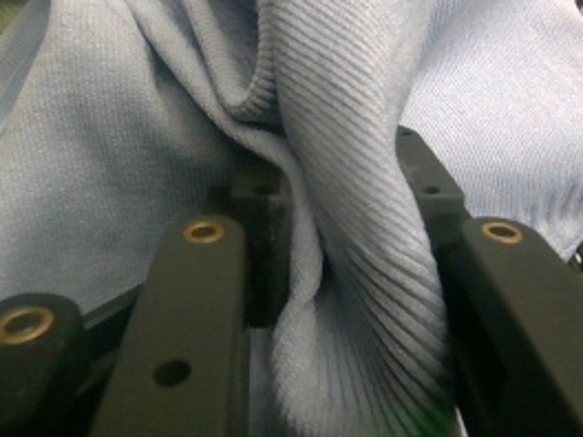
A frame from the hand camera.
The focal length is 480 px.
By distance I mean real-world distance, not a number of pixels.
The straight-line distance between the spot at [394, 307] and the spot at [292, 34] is 49 millimetres.
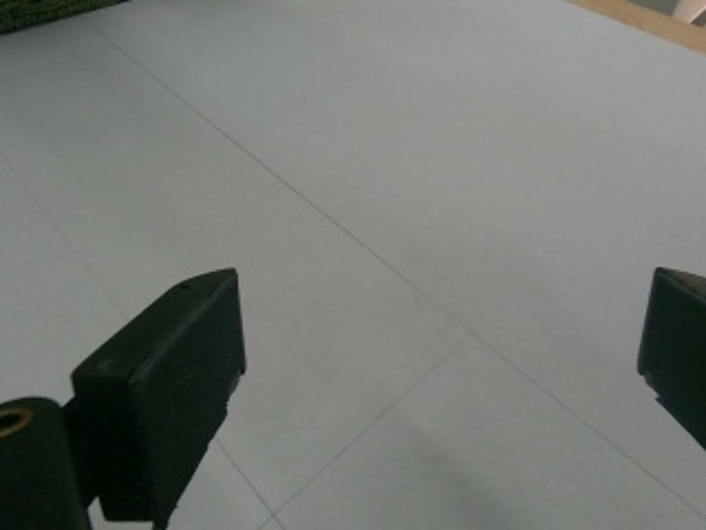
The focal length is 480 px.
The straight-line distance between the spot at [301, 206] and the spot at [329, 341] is 76 millimetres.
